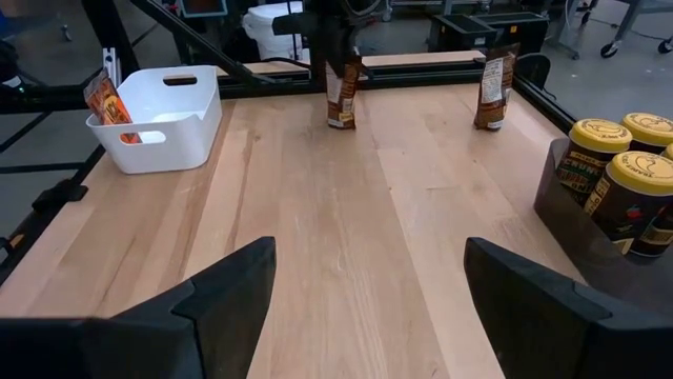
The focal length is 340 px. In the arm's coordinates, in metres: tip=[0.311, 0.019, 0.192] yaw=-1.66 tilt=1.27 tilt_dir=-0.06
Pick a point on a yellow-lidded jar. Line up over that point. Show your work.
Yellow-lidded jar: at (599, 137)
Where the gripper would land: below the image
Error right in the image ≈ 0.226 m
Error up in the image ≈ 0.206 m
Image right, in the arm's axes = (cos(yaw), sin(yaw)) = (cos(-1.66), sin(-1.66)) = (-0.089, -0.996)
Image up, in the arm's axes = (-sin(yaw), cos(yaw)) = (0.996, -0.089)
Move = error right × image right + error up × image up = 0.226 × (-0.089, -0.996) + 0.206 × (0.996, -0.089) = (0.185, -0.243) m
Target = tip + move = (0.311, 0.019) + (0.185, -0.243) = (0.496, -0.224) m
Length of the move = √(0.185² + (-0.243)²) = 0.305 m
Lined up already (within 0.02 m)? 0.305 ≥ 0.02, so no
